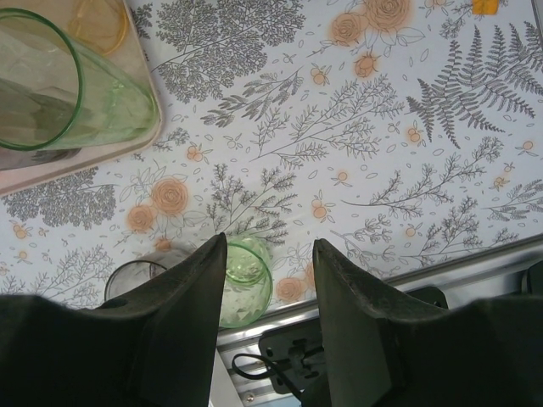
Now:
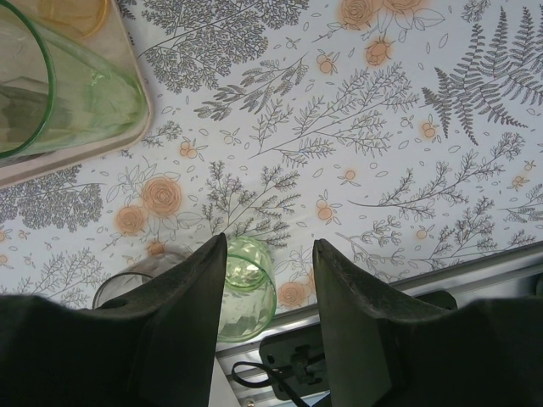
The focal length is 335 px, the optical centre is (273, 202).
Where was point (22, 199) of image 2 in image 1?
[43, 199]
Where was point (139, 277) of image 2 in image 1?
[147, 269]
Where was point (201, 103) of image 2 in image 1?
[207, 112]
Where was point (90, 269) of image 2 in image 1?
[102, 264]
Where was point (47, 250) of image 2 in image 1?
[64, 247]
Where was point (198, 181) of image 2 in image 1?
[203, 182]
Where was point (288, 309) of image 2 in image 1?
[287, 303]
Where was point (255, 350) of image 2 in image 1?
[255, 344]
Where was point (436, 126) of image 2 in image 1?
[421, 131]
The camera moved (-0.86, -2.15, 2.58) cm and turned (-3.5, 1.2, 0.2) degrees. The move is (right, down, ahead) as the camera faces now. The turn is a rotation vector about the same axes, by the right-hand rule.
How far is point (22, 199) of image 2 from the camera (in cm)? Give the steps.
Same point in image 1: (43, 199)
Lens distortion: small
Without the rotation = (43, 199) rotated by (3.5, -1.2, -0.2) degrees = (32, 179)
Shift in y = 179 - 199 = -20 px
Pixels from centre = 179 - 202 = -23 px
Depth = (focal length · move down - pixels from centre · move ahead) / shift = (335 · (-2.15) - (-23) · 2.58) / (-20) = (-720.25 - (-59.34)) / (-20) = -660.91 / (-20) = 33.0 cm
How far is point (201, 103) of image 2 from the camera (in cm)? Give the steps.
Same point in image 1: (207, 112)
Lens distortion: small
Without the rotation = (207, 112) rotated by (3.5, -1.2, -0.2) degrees = (198, 89)
Shift in y = 89 - 103 = -14 px
Pixels from centre = 89 - 202 = -113 px
Depth = (focal length · move down - pixels from centre · move ahead) / shift = (335 · (-2.15) - (-113) · 2.58) / (-14) = (-720.25 - (-291.54)) / (-14) = -428.71 / (-14) = 30.6 cm
